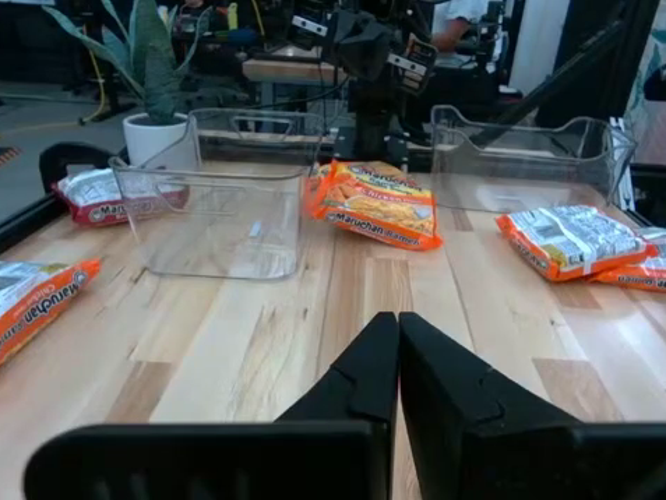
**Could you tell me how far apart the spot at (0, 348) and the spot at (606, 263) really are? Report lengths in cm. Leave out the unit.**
50.7

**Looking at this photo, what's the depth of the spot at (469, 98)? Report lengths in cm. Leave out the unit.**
218.1

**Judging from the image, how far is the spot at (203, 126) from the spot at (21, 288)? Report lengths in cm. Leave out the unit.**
50.4

